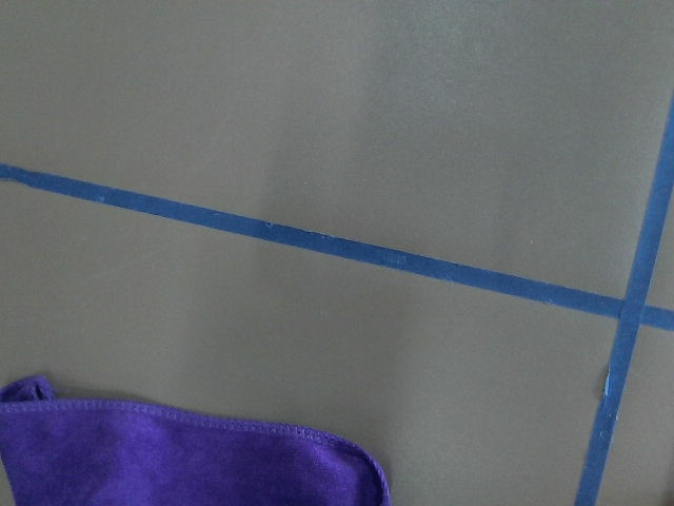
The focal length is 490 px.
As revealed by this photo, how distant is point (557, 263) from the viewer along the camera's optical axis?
9.83 inches

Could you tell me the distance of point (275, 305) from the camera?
265 mm

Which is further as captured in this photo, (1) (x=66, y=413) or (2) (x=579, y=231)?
(1) (x=66, y=413)

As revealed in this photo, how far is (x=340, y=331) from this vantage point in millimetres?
262

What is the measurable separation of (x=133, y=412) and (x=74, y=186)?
0.432 feet

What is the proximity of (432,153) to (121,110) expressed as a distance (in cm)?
17.4

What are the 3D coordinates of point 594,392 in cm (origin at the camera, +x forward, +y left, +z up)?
(24.8, -13.1, -7.2)

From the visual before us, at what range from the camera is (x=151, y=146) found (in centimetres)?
27.2

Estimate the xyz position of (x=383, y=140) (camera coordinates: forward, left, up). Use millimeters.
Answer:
(259, -24, 59)

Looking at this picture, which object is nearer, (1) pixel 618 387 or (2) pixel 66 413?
(1) pixel 618 387

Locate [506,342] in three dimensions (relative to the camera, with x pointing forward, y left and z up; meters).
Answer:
(0.253, -0.087, -0.047)

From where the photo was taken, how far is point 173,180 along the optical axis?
0.27m

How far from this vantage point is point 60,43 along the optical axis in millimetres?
277

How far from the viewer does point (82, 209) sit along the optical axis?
27.6 centimetres

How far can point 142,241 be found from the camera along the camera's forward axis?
27.3 cm

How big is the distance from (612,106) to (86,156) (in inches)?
11.17

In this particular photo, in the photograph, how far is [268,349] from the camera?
266 mm

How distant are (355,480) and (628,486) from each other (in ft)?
0.46

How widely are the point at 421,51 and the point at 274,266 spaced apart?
0.14 m

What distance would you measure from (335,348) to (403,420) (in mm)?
52
